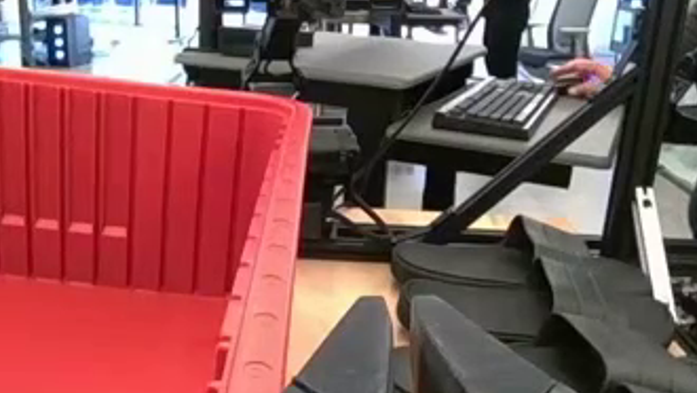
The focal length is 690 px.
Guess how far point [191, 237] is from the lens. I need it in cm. 64.1 cm
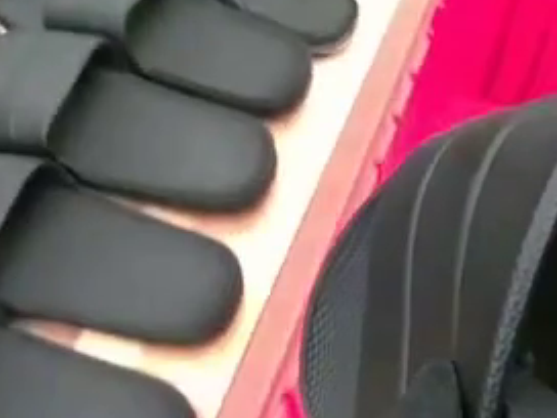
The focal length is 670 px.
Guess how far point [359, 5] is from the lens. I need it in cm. 67.7 cm
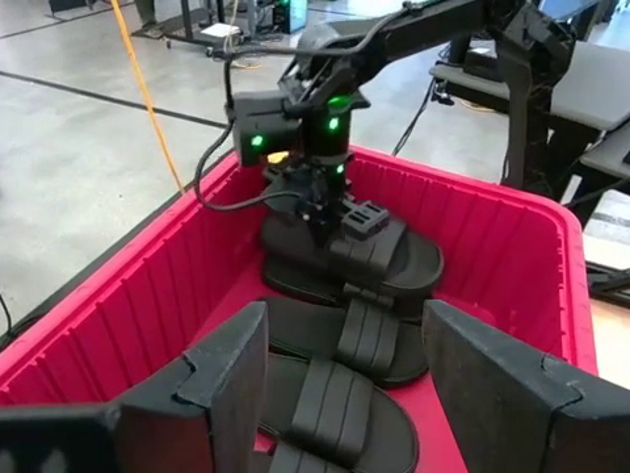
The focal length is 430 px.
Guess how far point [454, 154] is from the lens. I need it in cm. 278.0 cm
